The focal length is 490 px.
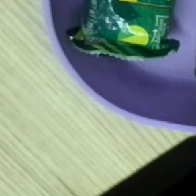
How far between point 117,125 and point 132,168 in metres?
0.03

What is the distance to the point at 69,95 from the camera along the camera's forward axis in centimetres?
27.6

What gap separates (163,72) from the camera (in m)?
0.26

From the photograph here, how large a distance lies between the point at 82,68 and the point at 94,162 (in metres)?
0.07

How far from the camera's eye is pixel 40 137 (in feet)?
0.95

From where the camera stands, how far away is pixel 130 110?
0.24 m

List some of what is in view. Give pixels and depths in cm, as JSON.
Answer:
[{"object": "purple tray", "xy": [166, 84], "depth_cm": 26.0}]

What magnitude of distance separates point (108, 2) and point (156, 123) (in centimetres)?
6.5

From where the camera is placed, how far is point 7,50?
0.27m

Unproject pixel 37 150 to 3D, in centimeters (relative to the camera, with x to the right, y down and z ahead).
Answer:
(-3.3, 2.9, 29.3)

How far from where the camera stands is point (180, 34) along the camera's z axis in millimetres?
250

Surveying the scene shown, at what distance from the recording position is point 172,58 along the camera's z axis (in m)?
0.26

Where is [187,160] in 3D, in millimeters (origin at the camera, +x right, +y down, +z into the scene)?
(21, 15, 115)

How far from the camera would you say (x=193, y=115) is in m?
0.25
